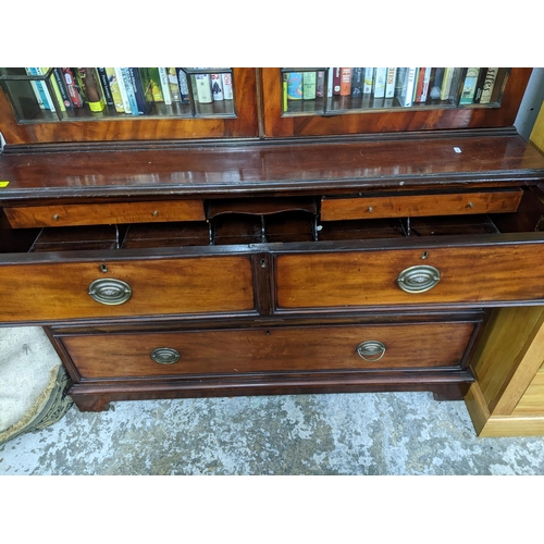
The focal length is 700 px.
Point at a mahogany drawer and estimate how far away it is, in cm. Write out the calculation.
Position in the image: (270, 350)
Edge pixels: (68, 354), (469, 341)
Size in pixels = √((469 - 68)² + (354 - 341)²) = 401 px
Physical size ≈ 104.5 cm
Depth = focal length · physical size / size in pixels = 700 · 104.5 / 401 = 182.4 cm
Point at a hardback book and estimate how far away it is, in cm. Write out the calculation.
Position in the image: (123, 89)
Edge pixels: (118, 68), (128, 112)
Size in pixels = √((128 - 118)² + (112 - 68)²) = 45 px
Physical size ≈ 10.8 cm
Depth = focal length · physical size / size in pixels = 700 · 10.8 / 45 = 168.0 cm
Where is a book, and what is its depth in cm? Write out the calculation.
Position in the image: (114, 89)
Edge pixels: (109, 68), (121, 112)
Size in pixels = √((121 - 109)² + (112 - 68)²) = 46 px
Physical size ≈ 11.0 cm
Depth = focal length · physical size / size in pixels = 700 · 11.0 / 46 = 167.4 cm
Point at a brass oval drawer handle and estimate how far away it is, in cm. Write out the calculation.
Position in the image: (110, 291)
Edge pixels: (89, 288), (132, 293)
Size in pixels = √((132 - 89)² + (293 - 288)²) = 43 px
Physical size ≈ 9.4 cm
Depth = focal length · physical size / size in pixels = 700 · 9.4 / 43 = 153.0 cm
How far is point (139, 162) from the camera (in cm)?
165.4
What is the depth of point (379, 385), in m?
1.930
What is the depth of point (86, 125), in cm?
168.0
